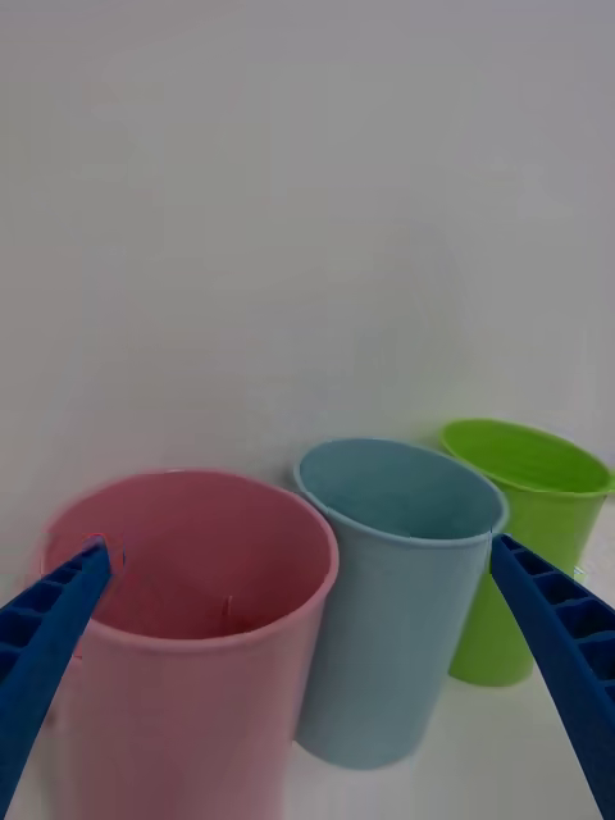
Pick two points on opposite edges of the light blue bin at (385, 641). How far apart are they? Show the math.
Real size ≈ 26.1 cm
Edges: (400, 442), (401, 758)
Apparent size = √((401 - 400)² + (758 - 442)²) = 316 px
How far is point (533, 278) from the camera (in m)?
0.536
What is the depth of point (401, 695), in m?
0.376
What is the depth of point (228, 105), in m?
0.315
